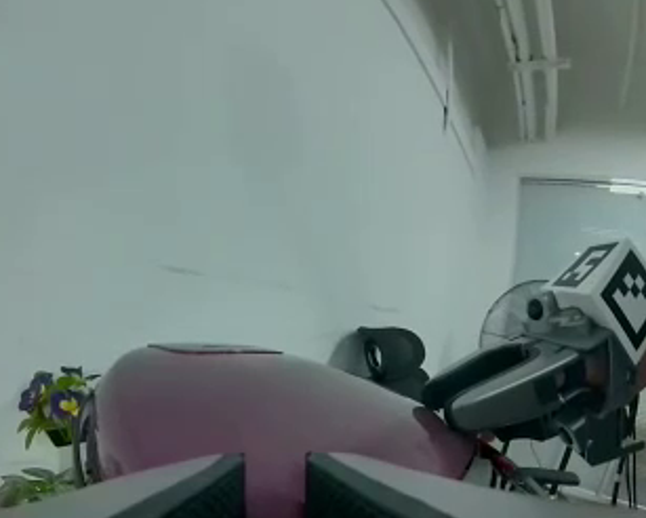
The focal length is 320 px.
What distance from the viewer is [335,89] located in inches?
31.94

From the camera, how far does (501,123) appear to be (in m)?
2.73

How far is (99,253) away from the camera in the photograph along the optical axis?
36.6 centimetres

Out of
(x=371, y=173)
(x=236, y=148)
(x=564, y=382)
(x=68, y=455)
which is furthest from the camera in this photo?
(x=371, y=173)

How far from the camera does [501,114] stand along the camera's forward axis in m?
2.73

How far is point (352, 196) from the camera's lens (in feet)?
2.93

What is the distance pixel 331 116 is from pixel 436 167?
907 millimetres

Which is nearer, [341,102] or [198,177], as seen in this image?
[198,177]

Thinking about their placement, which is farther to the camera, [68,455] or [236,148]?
[236,148]

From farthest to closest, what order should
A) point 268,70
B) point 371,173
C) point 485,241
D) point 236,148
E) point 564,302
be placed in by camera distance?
1. point 485,241
2. point 371,173
3. point 268,70
4. point 236,148
5. point 564,302

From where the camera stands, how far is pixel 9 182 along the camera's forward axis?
0.27m

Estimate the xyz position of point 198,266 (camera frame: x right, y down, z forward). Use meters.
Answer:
(-0.206, 0.010, 0.502)

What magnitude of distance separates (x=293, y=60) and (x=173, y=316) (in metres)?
0.61

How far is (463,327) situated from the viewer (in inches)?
91.76

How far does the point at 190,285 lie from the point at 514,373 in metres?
0.46

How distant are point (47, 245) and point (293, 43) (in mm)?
661

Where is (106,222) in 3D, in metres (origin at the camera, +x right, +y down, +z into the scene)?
(-0.293, -0.058, 0.373)

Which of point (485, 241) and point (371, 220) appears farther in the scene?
point (485, 241)

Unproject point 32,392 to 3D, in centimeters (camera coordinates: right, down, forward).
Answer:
(-35.4, 15.8, 26.9)

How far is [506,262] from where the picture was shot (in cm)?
245.9

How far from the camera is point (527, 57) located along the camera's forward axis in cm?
175.3

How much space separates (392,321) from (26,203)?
3.691 feet

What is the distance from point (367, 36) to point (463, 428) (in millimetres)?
1127
